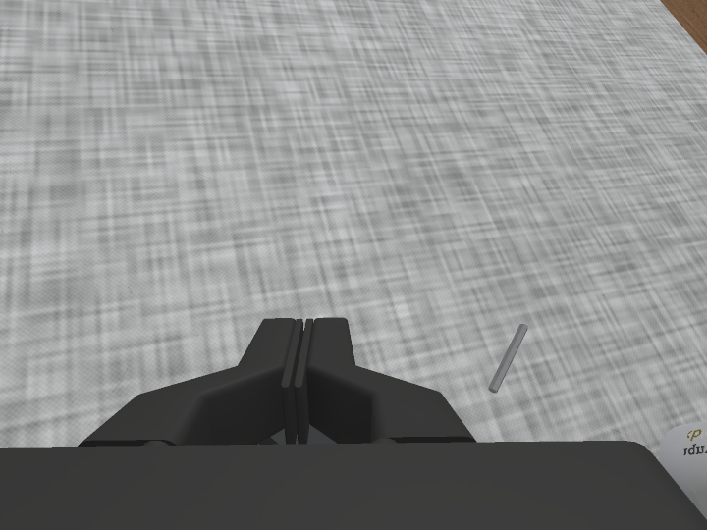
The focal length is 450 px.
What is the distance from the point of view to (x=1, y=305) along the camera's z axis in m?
0.190

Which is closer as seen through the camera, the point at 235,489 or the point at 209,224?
the point at 235,489

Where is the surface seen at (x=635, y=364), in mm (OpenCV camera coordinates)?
(159, 56, 251)

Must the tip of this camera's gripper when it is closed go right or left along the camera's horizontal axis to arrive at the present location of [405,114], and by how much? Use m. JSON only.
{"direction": "right", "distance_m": 0.048}

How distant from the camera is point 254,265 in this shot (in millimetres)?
226

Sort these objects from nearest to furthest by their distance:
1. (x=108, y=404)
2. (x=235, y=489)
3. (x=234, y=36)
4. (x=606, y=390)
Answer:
(x=235, y=489), (x=108, y=404), (x=606, y=390), (x=234, y=36)

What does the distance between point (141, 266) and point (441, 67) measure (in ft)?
0.848

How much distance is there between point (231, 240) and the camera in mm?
229

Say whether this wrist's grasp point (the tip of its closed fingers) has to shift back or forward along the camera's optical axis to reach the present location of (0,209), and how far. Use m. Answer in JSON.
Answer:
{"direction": "forward", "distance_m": 0.090}

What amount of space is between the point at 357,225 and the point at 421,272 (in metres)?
0.044

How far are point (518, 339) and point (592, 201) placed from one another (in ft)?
0.436

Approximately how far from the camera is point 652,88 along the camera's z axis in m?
0.394

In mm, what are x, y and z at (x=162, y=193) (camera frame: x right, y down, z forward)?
(-100, -37, 233)

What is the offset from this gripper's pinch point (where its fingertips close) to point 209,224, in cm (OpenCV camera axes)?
(-6.2, -4.3, 11.2)

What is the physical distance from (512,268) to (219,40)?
24.0 centimetres

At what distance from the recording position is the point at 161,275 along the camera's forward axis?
0.212 m

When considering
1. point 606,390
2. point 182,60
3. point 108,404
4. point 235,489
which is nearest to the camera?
point 235,489

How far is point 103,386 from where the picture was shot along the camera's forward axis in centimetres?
18.4

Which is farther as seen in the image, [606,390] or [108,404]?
[606,390]

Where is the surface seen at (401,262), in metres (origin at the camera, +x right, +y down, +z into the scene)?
(0.026, -0.001, 0.247)

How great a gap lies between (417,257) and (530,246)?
77mm

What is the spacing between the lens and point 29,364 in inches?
7.17

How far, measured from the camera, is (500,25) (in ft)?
1.266

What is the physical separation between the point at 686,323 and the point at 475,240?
14.1 cm

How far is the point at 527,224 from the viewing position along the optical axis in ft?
0.927

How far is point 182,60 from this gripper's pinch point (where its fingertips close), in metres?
0.241

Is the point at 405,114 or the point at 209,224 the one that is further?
the point at 405,114
